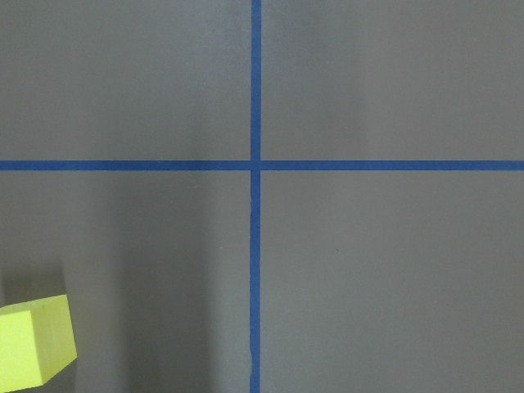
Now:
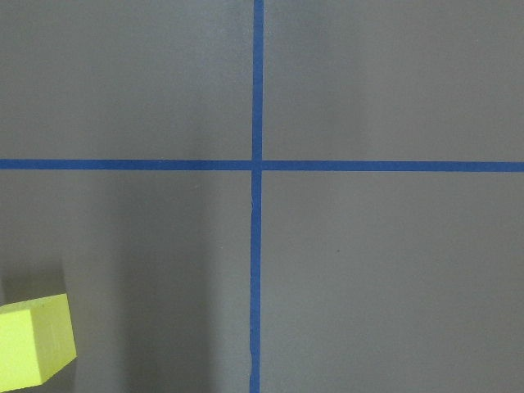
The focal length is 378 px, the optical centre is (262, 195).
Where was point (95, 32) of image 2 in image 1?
[93, 33]
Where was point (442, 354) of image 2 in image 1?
[441, 352]
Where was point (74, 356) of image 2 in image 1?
[75, 357]
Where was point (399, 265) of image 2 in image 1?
[397, 264]
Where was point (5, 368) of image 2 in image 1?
[6, 368]
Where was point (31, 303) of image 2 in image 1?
[31, 304]
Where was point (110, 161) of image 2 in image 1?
[109, 162]
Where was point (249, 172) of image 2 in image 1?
[248, 172]
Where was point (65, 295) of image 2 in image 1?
[65, 296]
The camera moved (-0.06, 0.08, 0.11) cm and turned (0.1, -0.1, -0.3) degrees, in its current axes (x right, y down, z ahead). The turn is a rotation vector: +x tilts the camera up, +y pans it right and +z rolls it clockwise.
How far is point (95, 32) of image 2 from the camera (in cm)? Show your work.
Match in image 1: (93, 33)
Lens distortion: small
Corrected for the turn = (93, 33) rotated by (-0.1, 0.1, 0.3) degrees = (95, 33)
Shift in y = 33 − 32 = 1 px, too small to triangulate
Depth ≈ 37.5 cm
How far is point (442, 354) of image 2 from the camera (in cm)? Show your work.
Match in image 1: (441, 352)
Lens distortion: small
Corrected for the turn = (441, 352) rotated by (-0.1, 0.1, 0.3) degrees = (441, 354)
Shift in x = 441 − 442 = -1 px, too small to triangulate
Depth ≈ 37.5 cm
